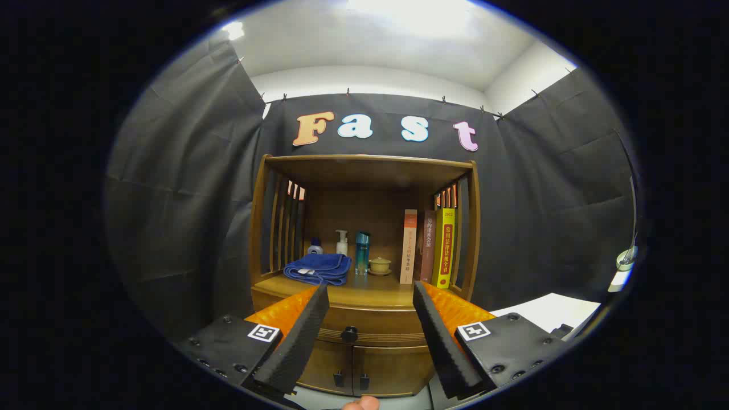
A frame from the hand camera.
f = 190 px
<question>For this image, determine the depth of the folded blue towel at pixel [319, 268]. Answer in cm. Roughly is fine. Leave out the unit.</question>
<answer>58</answer>
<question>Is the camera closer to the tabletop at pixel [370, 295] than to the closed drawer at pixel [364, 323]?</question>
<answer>no</answer>
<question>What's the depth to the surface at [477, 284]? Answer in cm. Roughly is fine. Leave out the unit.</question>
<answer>107</answer>
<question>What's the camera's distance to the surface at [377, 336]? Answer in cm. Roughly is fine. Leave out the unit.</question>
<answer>37</answer>
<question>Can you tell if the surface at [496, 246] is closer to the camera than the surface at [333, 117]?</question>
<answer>yes</answer>
